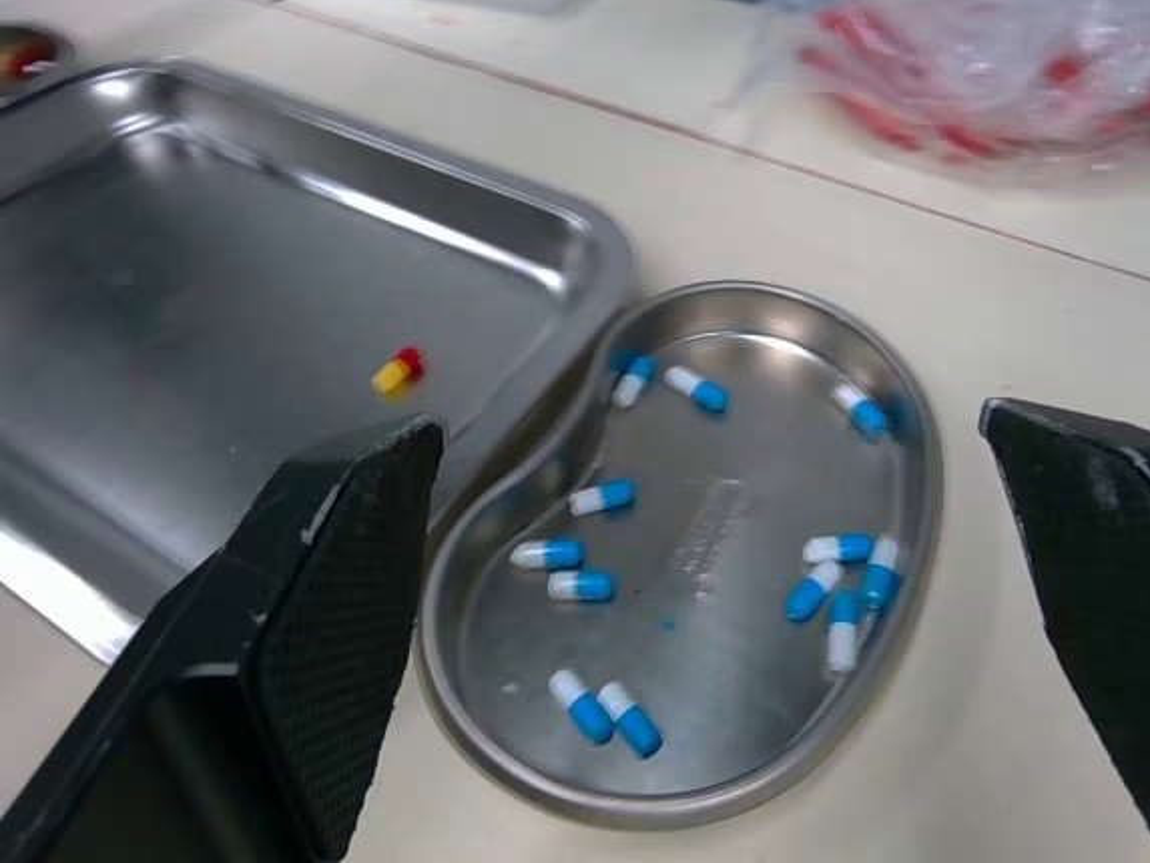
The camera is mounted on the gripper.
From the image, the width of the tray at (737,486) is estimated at 0.11 meters.
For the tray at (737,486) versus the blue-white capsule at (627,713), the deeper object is the tray.
